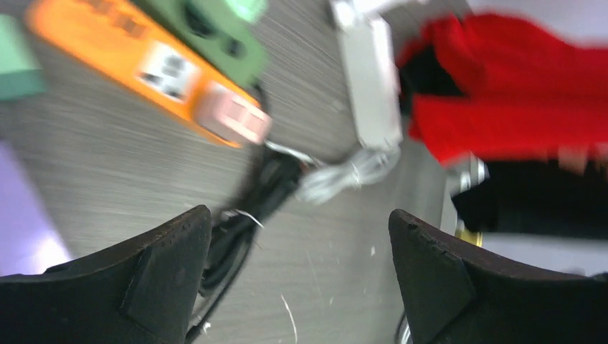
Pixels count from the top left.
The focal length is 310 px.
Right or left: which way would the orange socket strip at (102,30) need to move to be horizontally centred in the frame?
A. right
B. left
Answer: A
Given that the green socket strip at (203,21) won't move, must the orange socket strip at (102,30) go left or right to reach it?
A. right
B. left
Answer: A
